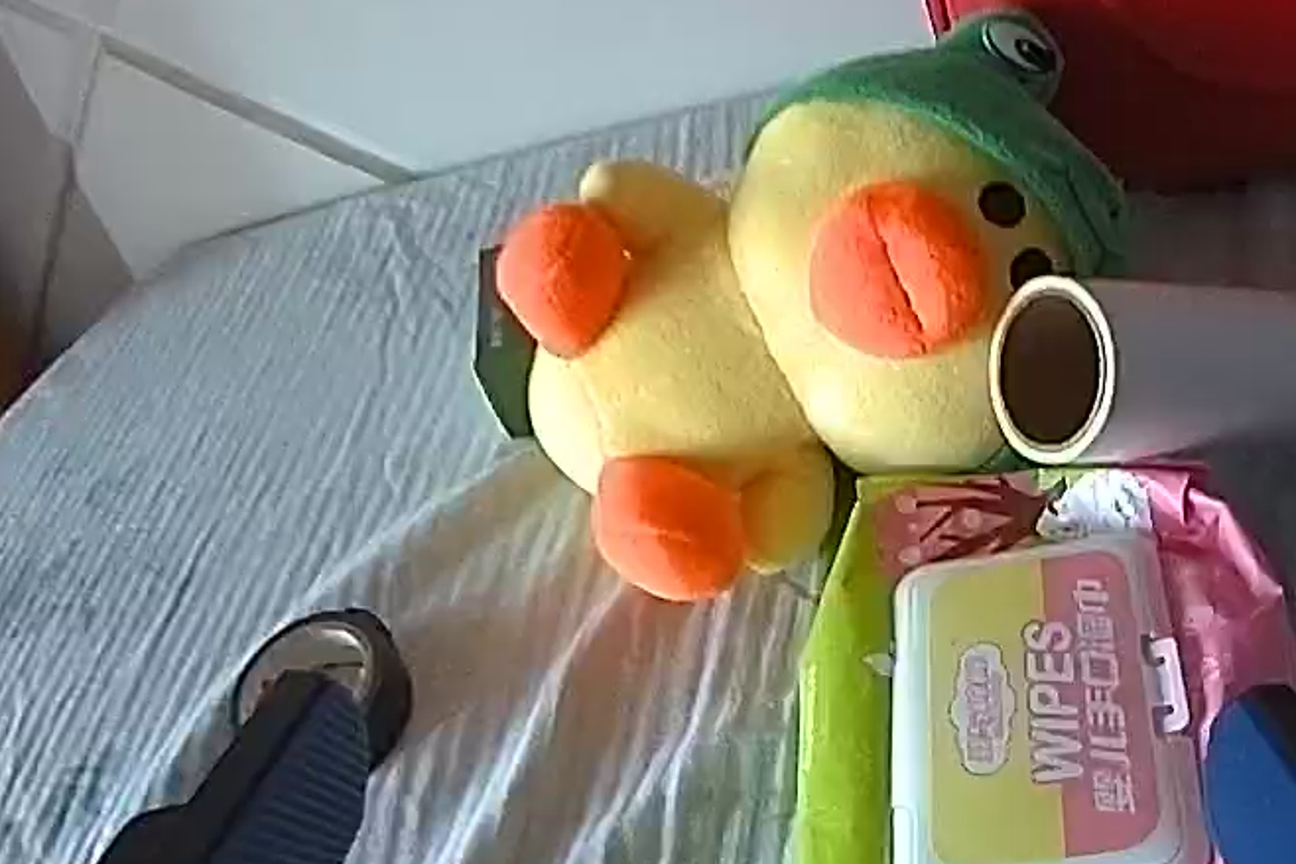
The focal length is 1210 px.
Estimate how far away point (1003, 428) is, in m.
0.297
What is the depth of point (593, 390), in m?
0.337
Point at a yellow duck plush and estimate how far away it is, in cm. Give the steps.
Pixel: (794, 323)
Opposite edges: (532, 429), (1120, 192)
Apparent size = √((1120 - 532)² + (429 - 192)²) = 634 px
Physical size ≈ 18.1 cm
Distance = focal length · physical size / apparent size = 1210 · 18.1 / 634 = 34.5 cm
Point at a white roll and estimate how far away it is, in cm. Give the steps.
Pixel: (1090, 369)
Opposite edges: (1173, 284), (1173, 451)
Apparent size = 451 - 284 = 167 px
Physical size ≈ 4.1 cm
Distance = focal length · physical size / apparent size = 1210 · 4.1 / 167 = 29.7 cm
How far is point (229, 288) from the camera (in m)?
0.568
